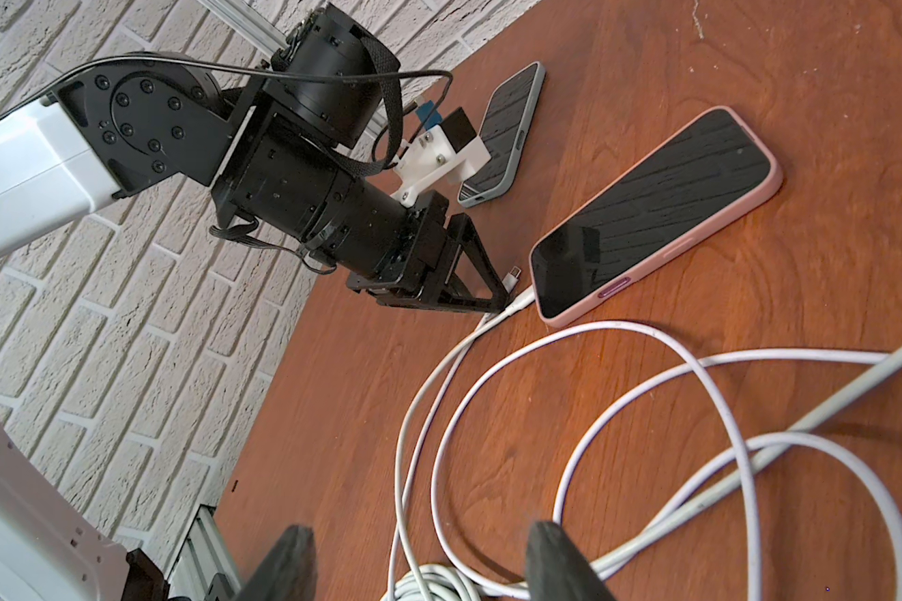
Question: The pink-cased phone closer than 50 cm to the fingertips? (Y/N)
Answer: Y

